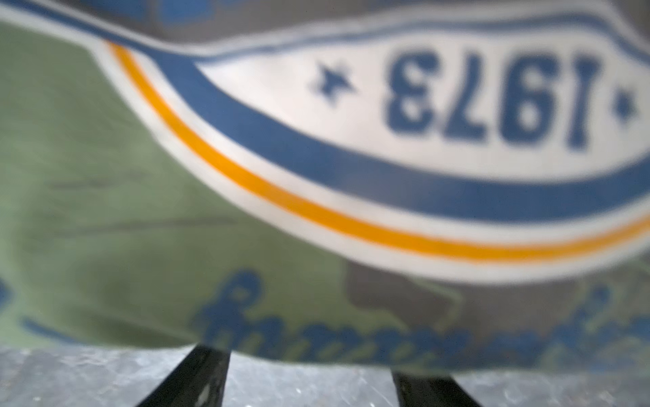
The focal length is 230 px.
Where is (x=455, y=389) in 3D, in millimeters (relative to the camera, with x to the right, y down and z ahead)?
(38, 46, 61)

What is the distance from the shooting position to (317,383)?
4.34 inches

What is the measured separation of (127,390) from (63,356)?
31 mm

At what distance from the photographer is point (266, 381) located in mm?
109

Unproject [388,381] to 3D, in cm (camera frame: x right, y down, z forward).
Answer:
(3.6, 8.1, 11.2)

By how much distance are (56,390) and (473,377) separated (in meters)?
0.20

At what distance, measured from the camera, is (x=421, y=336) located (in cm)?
12.0

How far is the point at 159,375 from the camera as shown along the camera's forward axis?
0.11 m

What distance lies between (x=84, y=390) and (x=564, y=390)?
0.23m

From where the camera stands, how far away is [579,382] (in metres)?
0.11

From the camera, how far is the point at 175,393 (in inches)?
2.40

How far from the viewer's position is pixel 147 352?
0.10 m

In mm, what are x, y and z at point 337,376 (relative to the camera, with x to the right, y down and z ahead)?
(11, 78, 110)

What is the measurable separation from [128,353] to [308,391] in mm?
85

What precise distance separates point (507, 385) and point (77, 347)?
0.20 meters

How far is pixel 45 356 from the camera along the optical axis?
10.3 cm

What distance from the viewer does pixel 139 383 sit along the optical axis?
107mm
